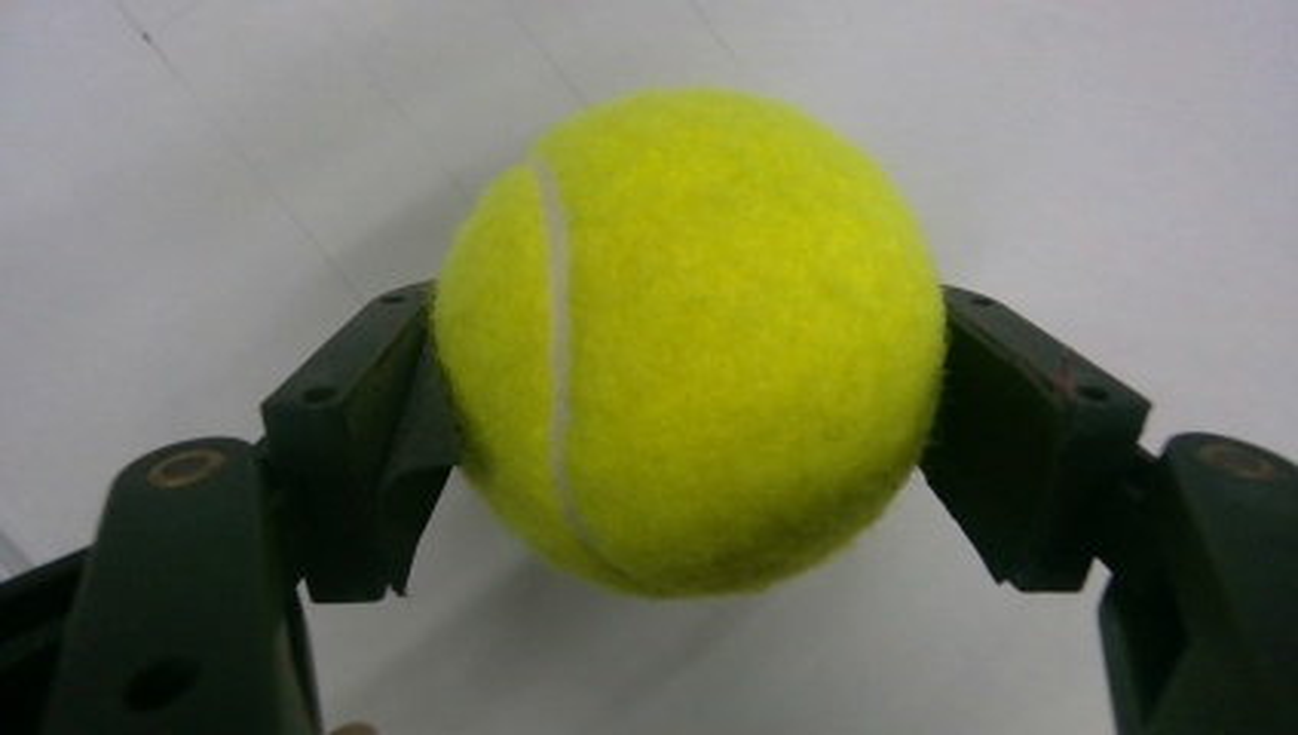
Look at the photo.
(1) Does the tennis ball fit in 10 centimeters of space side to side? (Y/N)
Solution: Y
